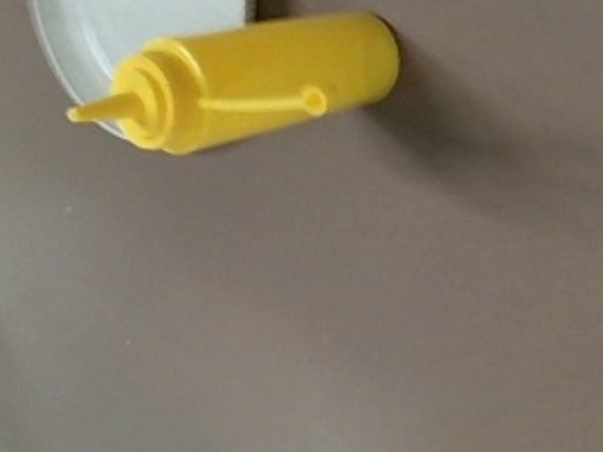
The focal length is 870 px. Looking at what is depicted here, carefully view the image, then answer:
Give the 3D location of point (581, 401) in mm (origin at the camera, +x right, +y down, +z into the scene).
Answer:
(136, 85, 420)

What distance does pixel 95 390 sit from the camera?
2.314 ft

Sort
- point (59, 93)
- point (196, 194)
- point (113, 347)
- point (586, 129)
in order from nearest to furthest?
point (586, 129), point (196, 194), point (59, 93), point (113, 347)

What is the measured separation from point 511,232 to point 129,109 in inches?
7.63

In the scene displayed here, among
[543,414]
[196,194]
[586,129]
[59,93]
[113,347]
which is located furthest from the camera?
[113,347]

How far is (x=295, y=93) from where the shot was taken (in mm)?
376

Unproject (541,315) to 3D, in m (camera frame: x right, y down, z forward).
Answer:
(0.117, 0.044, 0.422)

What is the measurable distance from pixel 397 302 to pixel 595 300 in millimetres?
116

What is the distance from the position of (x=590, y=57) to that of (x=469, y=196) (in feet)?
0.310

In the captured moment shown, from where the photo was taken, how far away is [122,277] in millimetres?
642

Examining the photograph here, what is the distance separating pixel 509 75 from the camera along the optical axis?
397mm

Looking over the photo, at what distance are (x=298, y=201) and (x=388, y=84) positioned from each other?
0.105 metres

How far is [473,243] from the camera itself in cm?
43.6

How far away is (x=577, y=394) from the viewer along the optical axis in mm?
421

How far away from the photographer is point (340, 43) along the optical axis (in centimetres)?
40.2

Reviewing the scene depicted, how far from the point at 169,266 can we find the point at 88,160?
0.101 metres

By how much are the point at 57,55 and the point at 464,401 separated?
1.131 ft

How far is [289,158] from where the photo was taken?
1.650 feet

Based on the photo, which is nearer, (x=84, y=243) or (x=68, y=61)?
(x=68, y=61)

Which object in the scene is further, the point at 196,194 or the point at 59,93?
the point at 59,93

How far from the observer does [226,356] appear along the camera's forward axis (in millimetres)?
589

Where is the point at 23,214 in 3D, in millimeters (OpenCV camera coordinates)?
(-221, -10, 706)
